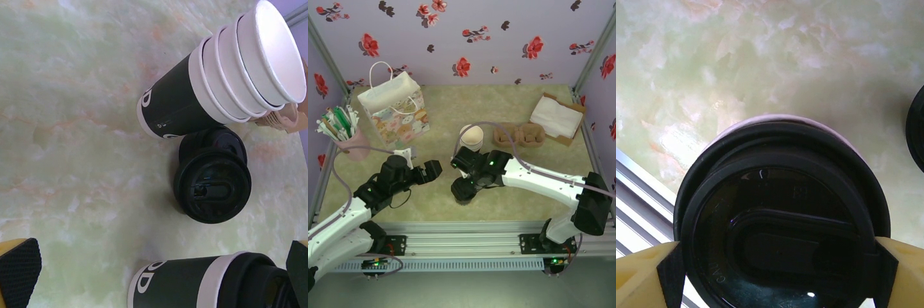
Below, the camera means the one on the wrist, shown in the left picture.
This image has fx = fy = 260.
To aim the arm at the coffee at (205,283), jog it three centimetres to the right and nine centimetres down.
The forward offset of the coffee at (205,283) from the gripper's fingertips along the gripper's axis is four centimetres.
